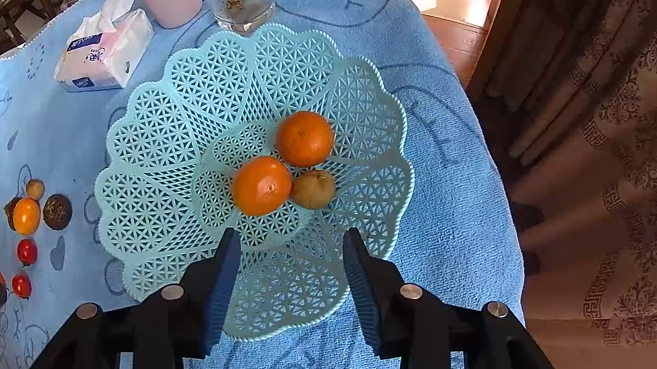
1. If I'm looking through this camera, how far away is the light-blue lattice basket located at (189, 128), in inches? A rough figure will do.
Close to 9 inches.
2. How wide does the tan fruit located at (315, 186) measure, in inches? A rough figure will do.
It's about 1 inch across.
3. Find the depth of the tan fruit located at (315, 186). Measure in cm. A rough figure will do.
Roughly 19 centimetres.
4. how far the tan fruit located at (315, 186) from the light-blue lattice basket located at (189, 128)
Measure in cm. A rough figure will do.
I get 12 centimetres.
